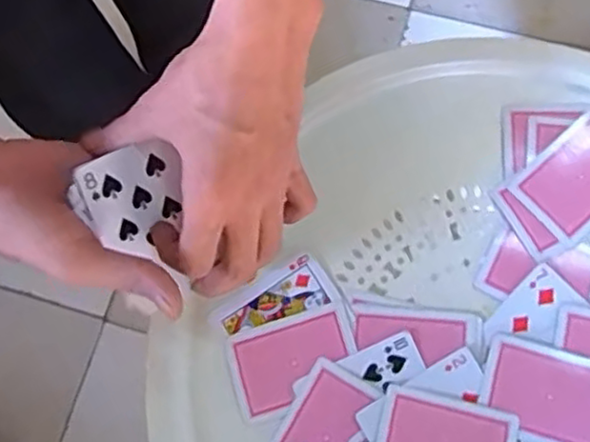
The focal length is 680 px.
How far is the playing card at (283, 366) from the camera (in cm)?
45.9
